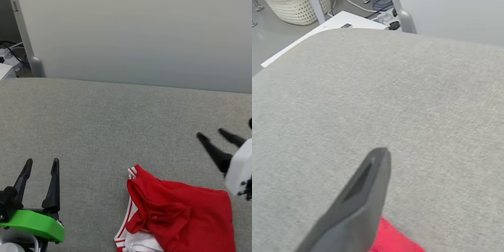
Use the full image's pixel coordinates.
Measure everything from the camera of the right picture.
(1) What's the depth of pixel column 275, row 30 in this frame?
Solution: 178.4 cm
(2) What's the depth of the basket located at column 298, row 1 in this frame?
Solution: 153.0 cm
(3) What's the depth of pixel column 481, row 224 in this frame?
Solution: 26.7 cm
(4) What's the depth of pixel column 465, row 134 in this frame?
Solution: 33.9 cm
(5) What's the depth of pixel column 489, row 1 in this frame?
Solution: 63.9 cm
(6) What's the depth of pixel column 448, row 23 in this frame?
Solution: 76.9 cm
